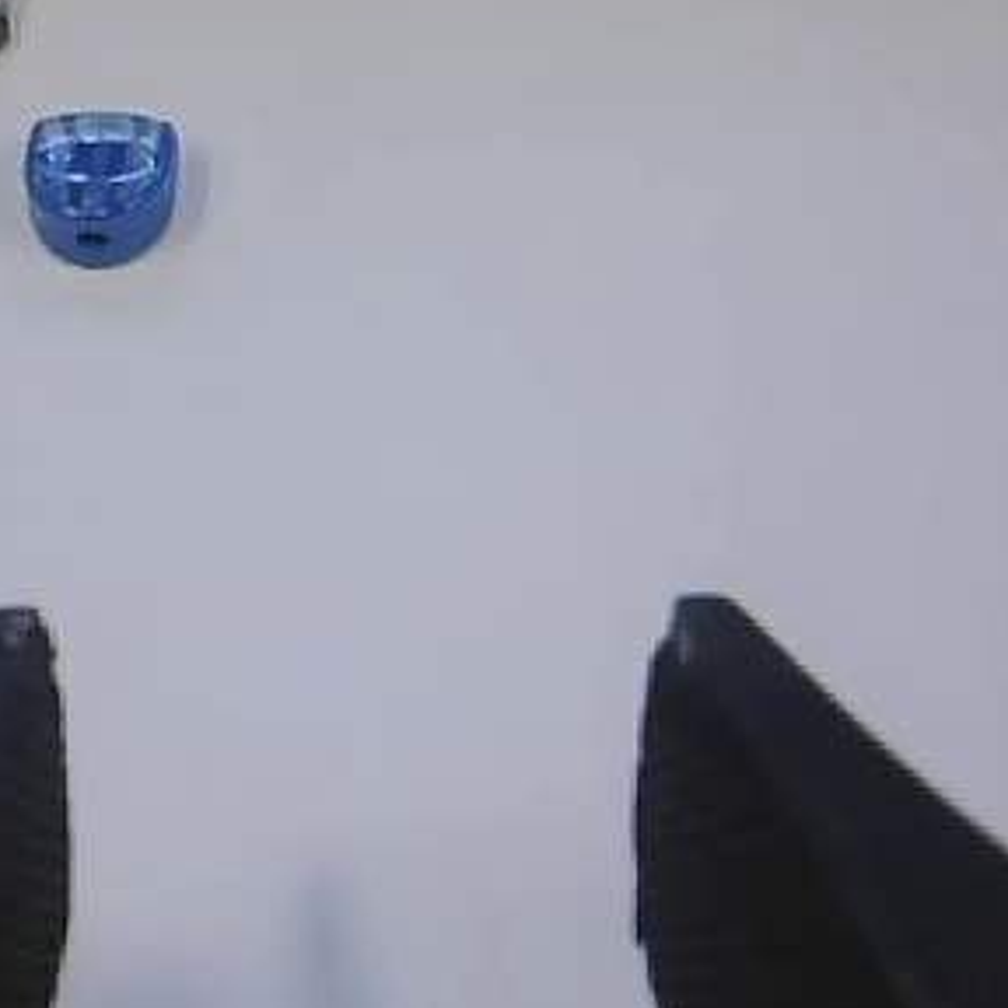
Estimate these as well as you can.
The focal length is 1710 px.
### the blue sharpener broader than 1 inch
Yes

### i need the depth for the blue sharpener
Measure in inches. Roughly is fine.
16

